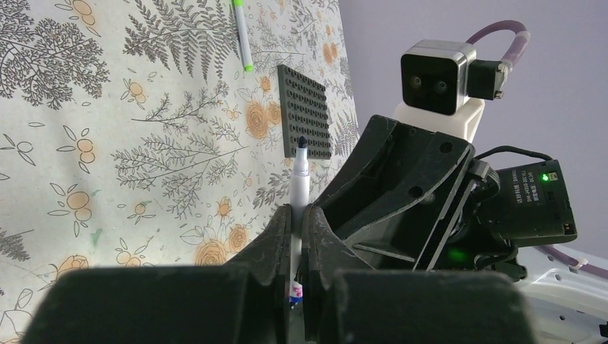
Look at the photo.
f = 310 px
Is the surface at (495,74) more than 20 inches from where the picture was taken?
No.
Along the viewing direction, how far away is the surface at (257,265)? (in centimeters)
7.8
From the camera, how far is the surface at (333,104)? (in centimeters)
58.3
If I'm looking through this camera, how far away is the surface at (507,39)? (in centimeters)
58.6
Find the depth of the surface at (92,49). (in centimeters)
21.3
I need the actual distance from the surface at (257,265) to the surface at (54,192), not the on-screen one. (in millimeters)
178
